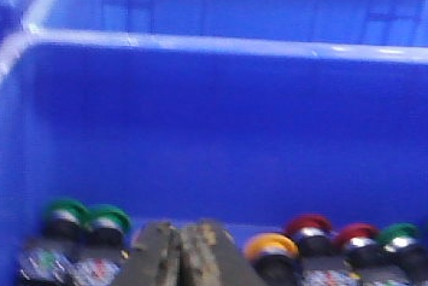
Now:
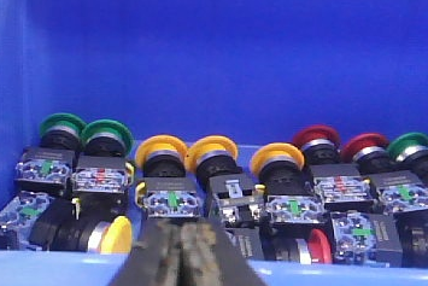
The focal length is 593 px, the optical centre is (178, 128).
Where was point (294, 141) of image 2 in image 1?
[287, 230]
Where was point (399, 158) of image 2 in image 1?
[388, 249]
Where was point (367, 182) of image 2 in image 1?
[356, 279]
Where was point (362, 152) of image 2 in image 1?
[353, 243]
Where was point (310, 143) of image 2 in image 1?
[303, 231]
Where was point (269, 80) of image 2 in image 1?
[264, 168]
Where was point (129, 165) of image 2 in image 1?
[128, 256]
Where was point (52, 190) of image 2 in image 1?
out of view
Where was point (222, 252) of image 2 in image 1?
on the gripper
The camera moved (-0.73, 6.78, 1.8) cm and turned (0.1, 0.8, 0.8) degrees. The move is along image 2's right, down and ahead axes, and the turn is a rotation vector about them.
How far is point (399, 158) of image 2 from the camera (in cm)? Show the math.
Same point in image 1: (388, 249)
Lens distortion: small
With the camera's turn undone = (388, 249) rotated by (-0.1, -0.8, -0.8) degrees = (380, 247)
Disparity in y = 247 - 158 = 89 px
Pixels from centre = 247 - 128 = 119 px
Depth = (focal length * move down - pixels from centre * move ahead) / disparity = (593 * 6.78 - 119 * 1.8) / 89 = (4020.54 - 214.2) / 89 = 3806.34 / 89 = 42.8 cm
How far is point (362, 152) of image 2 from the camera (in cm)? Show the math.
Same point in image 1: (353, 243)
Lens distortion: small
With the camera's turn undone = (353, 243) rotated by (-0.1, -0.8, -0.8) degrees = (346, 241)
Disparity in y = 241 - 152 = 89 px
Pixels from centre = 241 - 128 = 113 px
Depth = (focal length * move down - pixels from centre * move ahead) / disparity = (593 * 6.78 - 113 * 1.8) / 89 = (4020.54 - 203.4) / 89 = 3817.14 / 89 = 42.9 cm
